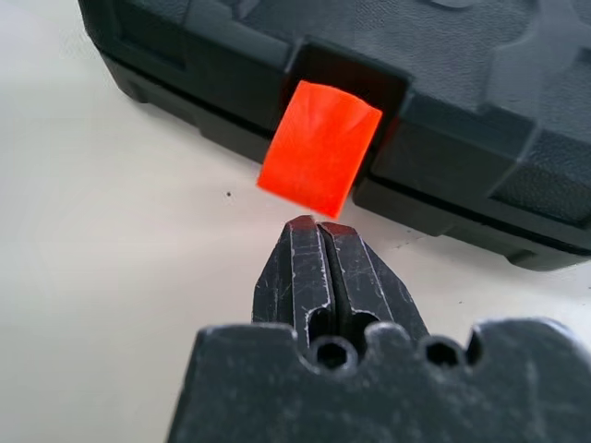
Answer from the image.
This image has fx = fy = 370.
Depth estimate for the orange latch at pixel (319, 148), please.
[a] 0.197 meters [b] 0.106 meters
b
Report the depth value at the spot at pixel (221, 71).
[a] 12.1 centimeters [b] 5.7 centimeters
a
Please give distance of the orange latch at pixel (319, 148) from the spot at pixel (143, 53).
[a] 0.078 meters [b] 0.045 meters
a
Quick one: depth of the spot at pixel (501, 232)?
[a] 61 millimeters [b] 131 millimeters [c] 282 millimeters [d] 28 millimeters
b
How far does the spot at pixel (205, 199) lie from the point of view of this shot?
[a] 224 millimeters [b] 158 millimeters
b
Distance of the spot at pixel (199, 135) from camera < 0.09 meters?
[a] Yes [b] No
b
